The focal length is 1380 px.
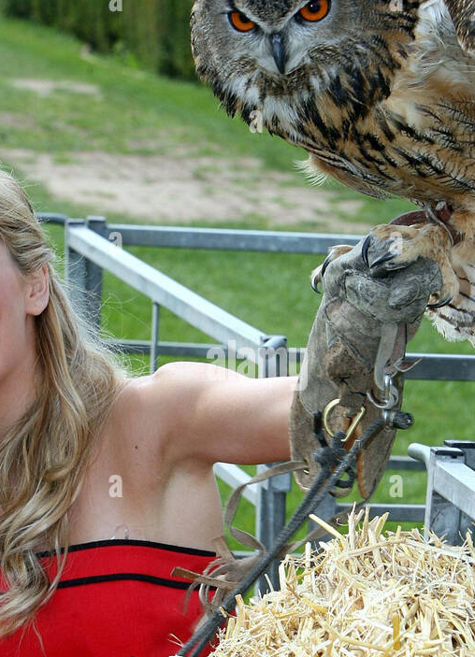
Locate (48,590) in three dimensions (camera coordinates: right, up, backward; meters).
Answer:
(-0.34, -0.47, -2.50)

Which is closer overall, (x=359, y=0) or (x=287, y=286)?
(x=359, y=0)

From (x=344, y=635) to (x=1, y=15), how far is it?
22.5 meters

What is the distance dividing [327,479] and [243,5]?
90 cm

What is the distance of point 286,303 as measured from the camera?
8528 millimetres

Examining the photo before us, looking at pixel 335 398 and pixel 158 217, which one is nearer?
pixel 335 398

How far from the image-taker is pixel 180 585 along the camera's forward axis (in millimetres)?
2562

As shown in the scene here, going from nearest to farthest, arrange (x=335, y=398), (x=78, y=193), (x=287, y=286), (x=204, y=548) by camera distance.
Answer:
(x=335, y=398)
(x=204, y=548)
(x=287, y=286)
(x=78, y=193)

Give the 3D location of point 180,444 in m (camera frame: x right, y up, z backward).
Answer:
(-0.11, -0.22, -2.68)

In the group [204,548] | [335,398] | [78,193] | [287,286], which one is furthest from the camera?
[78,193]

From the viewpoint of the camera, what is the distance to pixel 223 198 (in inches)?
430

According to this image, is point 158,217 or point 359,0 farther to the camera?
point 158,217

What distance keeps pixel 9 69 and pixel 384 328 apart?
1512cm

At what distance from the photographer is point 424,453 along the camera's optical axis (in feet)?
7.16

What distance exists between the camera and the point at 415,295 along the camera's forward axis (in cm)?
231

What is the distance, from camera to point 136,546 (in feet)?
8.48

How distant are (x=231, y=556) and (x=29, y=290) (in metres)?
0.76

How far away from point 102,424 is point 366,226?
26.0 feet

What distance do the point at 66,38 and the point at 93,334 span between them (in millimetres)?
17986

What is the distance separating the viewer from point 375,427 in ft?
6.82

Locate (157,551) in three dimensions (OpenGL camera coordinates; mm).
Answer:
(-150, -420, -2586)

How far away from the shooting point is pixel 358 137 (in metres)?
2.59

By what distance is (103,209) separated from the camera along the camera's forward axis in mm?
10326
